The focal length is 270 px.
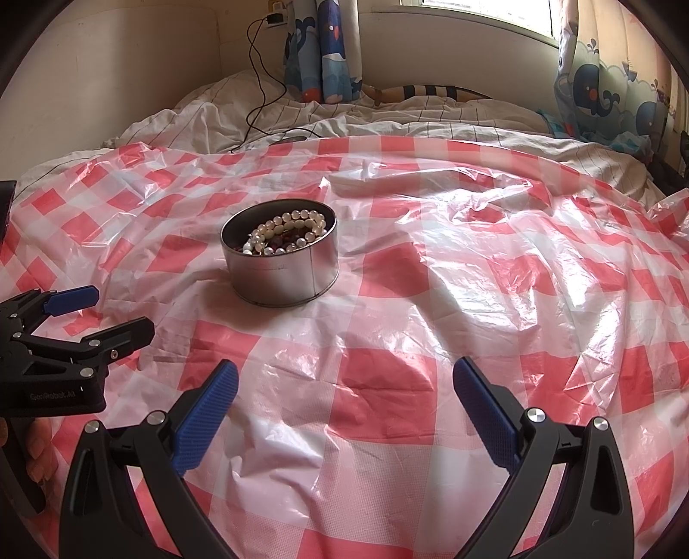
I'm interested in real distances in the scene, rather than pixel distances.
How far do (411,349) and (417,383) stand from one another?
0.076 ft

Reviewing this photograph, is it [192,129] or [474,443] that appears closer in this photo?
[474,443]

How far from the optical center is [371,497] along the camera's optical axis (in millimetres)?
95

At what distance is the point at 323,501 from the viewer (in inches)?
3.76

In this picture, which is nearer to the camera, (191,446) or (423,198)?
(191,446)

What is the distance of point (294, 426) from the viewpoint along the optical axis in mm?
125

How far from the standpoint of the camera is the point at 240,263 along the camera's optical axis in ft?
0.59

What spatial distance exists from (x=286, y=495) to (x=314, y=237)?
7.03 inches

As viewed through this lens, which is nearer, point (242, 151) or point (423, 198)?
point (423, 198)

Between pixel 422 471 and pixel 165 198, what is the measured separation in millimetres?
451

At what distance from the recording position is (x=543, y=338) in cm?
13.7

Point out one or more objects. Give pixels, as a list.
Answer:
- black charger cable [262, 106]

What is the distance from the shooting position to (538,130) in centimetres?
54.5

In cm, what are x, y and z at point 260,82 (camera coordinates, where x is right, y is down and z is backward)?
(-25.9, -62.9, -59.6)

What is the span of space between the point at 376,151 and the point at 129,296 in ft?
1.36

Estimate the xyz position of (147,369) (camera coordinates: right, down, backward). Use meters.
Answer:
(-0.156, 0.064, -0.159)

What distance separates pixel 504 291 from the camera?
0.17 meters

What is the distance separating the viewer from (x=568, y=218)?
0.28m
